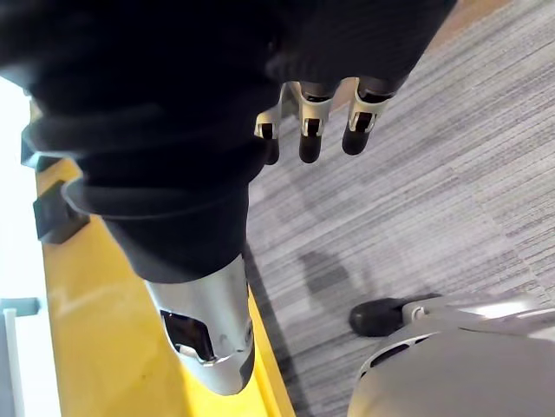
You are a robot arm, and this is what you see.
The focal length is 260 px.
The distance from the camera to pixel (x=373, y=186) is 24.1in.
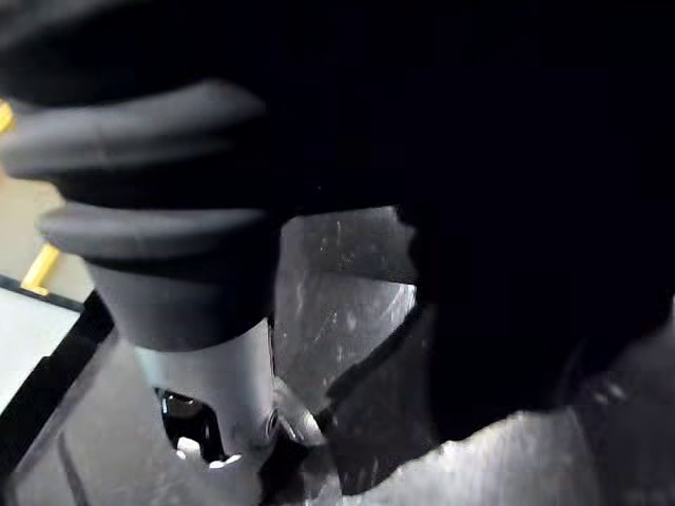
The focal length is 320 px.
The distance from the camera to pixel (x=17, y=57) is 2.6in.
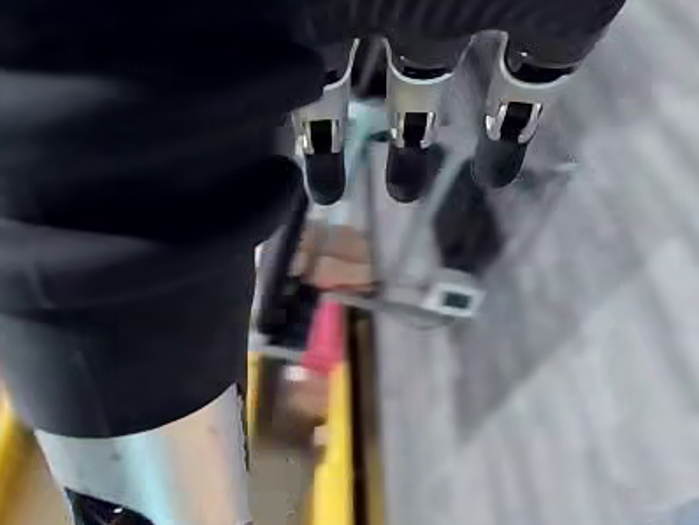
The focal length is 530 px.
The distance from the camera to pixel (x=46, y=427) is 2.4in.
